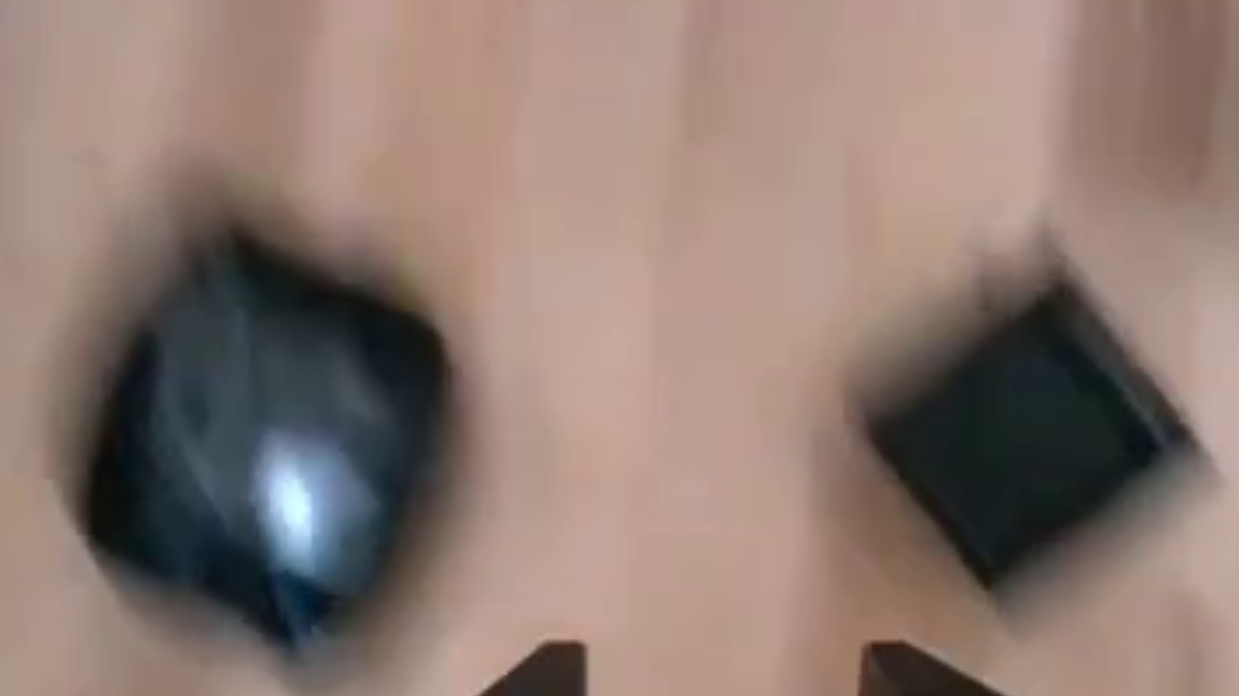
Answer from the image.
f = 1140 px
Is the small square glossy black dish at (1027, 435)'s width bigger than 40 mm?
yep
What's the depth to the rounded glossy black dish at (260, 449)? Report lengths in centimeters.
25.0 cm
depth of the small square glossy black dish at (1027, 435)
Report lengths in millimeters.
265 mm
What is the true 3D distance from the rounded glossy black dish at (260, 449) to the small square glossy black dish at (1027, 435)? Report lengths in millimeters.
175 mm
